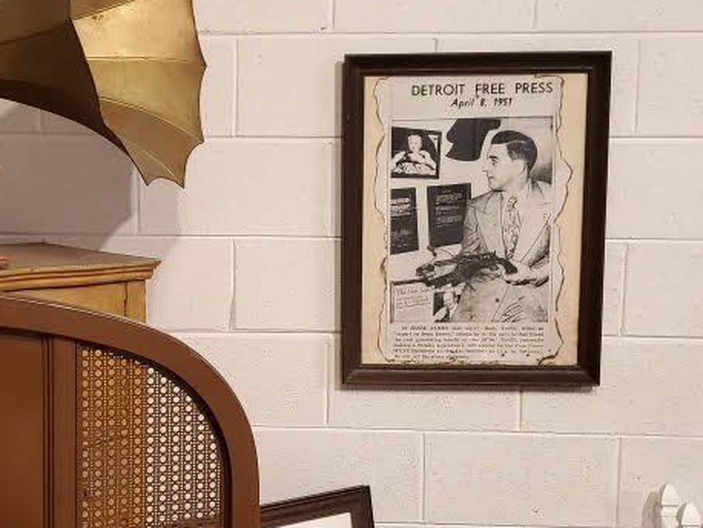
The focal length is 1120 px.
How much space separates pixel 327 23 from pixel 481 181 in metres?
0.37

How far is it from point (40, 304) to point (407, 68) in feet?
2.86

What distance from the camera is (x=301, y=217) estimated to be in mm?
1951

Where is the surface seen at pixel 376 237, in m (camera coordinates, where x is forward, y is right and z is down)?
(1.95, 0.04, -0.05)

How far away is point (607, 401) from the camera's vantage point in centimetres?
199

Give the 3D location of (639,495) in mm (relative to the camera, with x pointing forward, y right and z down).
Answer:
(2010, 505, 409)

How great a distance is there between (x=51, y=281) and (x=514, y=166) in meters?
0.84

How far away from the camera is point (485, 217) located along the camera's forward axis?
1.96 m

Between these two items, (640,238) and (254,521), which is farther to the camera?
(640,238)

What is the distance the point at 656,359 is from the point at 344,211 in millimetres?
601

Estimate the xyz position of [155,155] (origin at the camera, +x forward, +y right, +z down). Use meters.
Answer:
(1.61, -0.28, -0.16)

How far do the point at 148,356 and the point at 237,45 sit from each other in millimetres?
782

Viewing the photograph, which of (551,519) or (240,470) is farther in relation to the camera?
(551,519)

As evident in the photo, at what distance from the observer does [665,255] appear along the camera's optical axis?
77.8 inches

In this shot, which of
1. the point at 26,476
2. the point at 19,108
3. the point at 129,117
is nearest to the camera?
the point at 26,476

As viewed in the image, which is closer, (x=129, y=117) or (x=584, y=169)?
(x=129, y=117)

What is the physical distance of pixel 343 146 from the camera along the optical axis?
1925mm

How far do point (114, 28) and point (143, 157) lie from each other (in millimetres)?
183

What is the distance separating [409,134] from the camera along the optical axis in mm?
1937

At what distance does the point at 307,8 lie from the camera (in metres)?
1.92

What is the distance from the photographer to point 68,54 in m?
1.47

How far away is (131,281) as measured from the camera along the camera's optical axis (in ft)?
5.31

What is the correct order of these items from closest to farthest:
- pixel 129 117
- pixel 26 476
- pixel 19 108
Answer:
pixel 26 476, pixel 129 117, pixel 19 108
